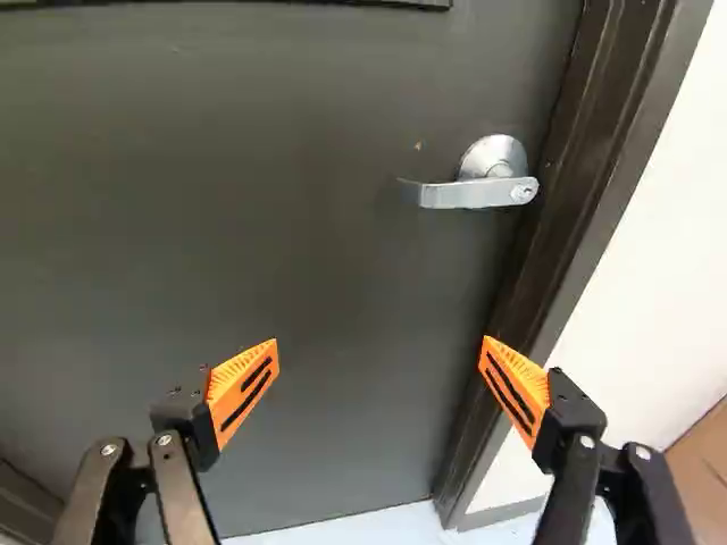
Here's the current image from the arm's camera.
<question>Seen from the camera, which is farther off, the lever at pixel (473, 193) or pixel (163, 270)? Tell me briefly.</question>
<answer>Farther: pixel (163, 270)</answer>
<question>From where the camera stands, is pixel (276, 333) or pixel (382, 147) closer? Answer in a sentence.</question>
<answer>It's pixel (382, 147).</answer>
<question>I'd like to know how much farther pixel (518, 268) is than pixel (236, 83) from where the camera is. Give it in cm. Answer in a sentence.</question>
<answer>Pixel (518, 268) sits 13.8cm further back.</answer>
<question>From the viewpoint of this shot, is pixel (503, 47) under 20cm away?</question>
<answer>No</answer>
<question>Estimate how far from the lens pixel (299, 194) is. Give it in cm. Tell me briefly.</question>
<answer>Approximately 30.7cm.</answer>
